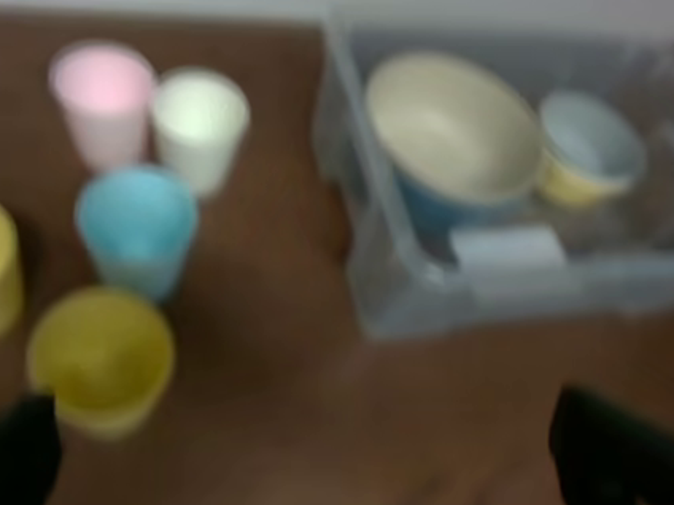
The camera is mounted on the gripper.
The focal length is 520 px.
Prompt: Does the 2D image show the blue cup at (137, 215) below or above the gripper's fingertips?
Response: Above

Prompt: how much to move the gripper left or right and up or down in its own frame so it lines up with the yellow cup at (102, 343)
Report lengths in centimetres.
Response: left by 12.8, down by 14.9

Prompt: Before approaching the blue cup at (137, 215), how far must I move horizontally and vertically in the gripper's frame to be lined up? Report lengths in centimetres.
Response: left by 11.5, down by 8.5

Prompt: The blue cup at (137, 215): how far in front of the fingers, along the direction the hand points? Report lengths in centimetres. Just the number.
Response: 27.6

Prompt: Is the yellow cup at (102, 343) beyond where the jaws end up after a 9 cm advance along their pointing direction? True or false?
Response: True

